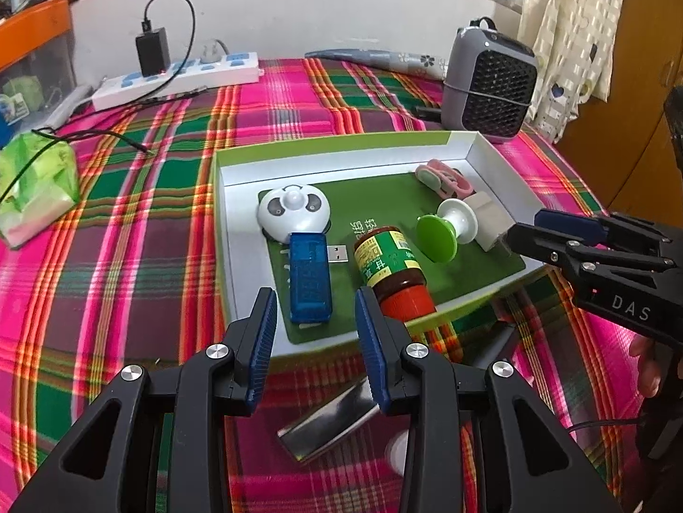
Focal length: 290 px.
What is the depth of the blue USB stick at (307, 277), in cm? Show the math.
Actual size ≈ 2.1 cm
Edges: (290, 278), (329, 277)
Size in pixels = √((329 - 290)² + (278 - 277)²) = 39 px
Distance = focal length × actual size / size in pixels = 290 × 2.1 / 39 = 15.6 cm
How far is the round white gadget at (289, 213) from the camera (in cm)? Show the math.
Actual size ≈ 4.6 cm
Edges: (259, 224), (327, 201)
Size in pixels = √((327 - 259)² + (224 - 201)²) = 72 px
Distance = focal length × actual size / size in pixels = 290 × 4.6 / 72 = 18.5 cm
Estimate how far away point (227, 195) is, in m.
0.210
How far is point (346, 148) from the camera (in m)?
0.220
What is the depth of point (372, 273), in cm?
14.7
